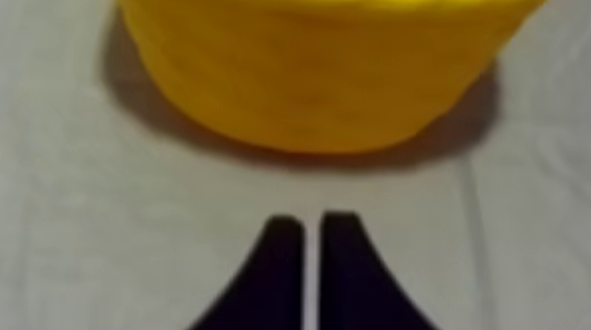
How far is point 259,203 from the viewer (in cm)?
31.1

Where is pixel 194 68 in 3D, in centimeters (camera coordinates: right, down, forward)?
(-3.7, -3.5, 28.0)

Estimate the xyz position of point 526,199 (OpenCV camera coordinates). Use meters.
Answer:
(0.101, 0.016, 0.330)

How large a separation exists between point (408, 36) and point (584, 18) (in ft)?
0.68

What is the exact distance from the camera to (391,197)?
32.1 cm

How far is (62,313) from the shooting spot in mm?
270

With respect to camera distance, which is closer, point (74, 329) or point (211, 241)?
point (74, 329)

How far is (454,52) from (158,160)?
128 millimetres

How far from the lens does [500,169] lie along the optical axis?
0.34 meters

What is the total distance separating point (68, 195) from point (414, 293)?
141 mm

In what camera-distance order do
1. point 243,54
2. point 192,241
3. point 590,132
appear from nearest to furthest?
point 243,54 < point 192,241 < point 590,132

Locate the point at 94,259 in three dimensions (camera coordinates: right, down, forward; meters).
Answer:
(-0.076, 0.036, 0.284)

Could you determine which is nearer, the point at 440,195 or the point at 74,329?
the point at 74,329

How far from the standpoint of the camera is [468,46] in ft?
0.86

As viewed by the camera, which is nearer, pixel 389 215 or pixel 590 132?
pixel 389 215

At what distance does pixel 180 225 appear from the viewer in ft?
0.98

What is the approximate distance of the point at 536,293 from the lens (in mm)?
304

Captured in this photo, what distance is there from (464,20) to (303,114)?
0.07 m

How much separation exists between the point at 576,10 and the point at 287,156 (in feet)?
0.66

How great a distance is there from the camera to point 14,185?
0.30m

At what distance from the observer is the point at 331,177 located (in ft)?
1.06

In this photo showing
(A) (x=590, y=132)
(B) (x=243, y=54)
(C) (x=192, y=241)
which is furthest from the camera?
(A) (x=590, y=132)
